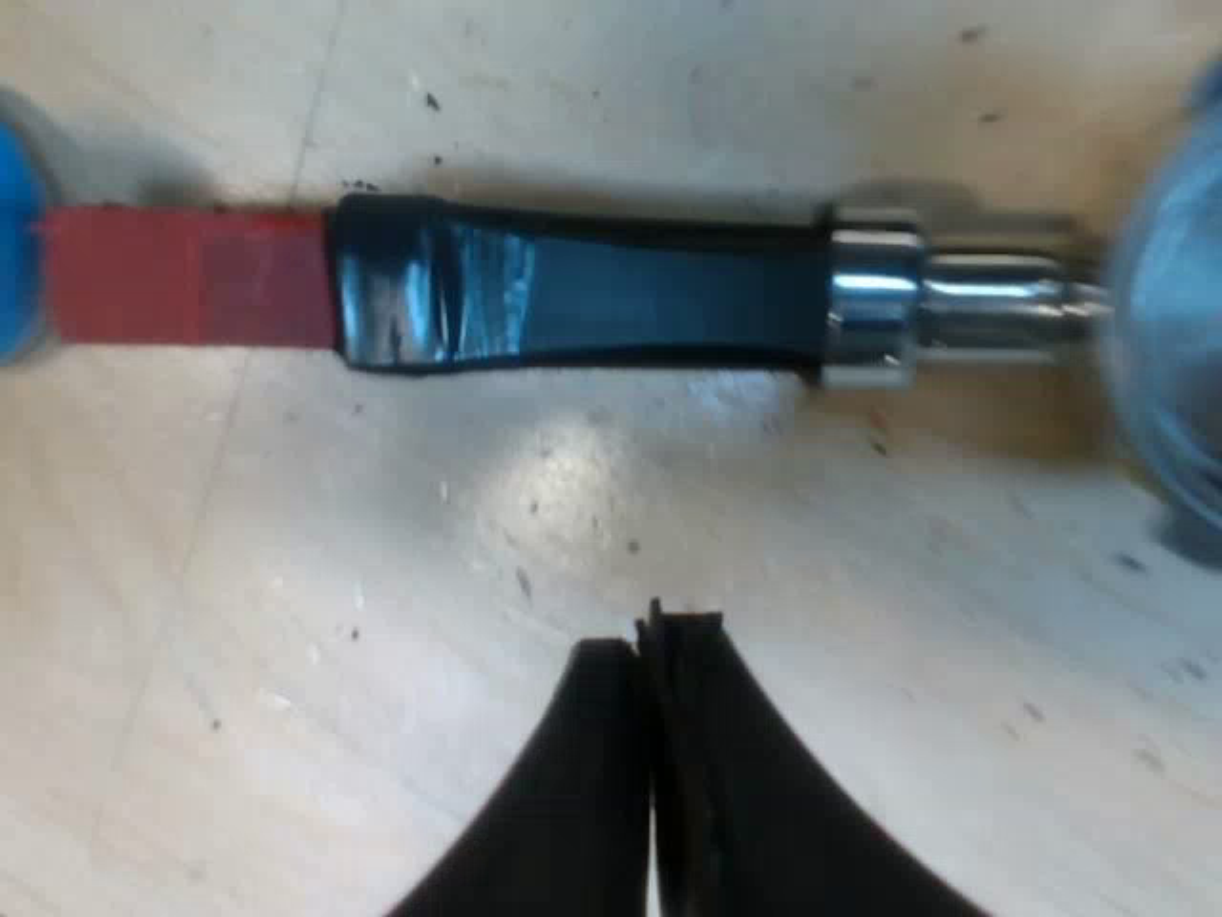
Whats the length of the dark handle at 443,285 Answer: 7.0cm
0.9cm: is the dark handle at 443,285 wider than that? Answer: yes
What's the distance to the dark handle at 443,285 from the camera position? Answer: 16.8cm
